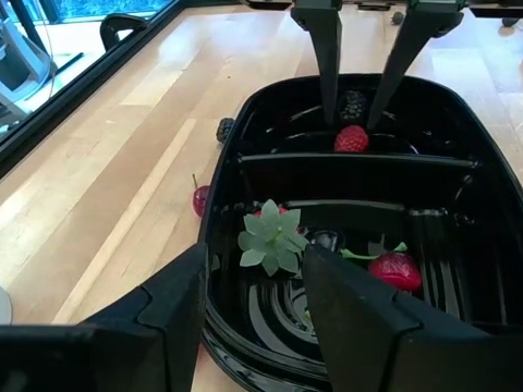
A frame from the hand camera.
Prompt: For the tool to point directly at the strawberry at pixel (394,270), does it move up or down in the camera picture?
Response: Down

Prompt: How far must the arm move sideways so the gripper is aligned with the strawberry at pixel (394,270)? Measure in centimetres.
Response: 7.7 cm right

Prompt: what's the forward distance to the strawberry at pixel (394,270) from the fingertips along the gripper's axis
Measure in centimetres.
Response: 6.2 cm

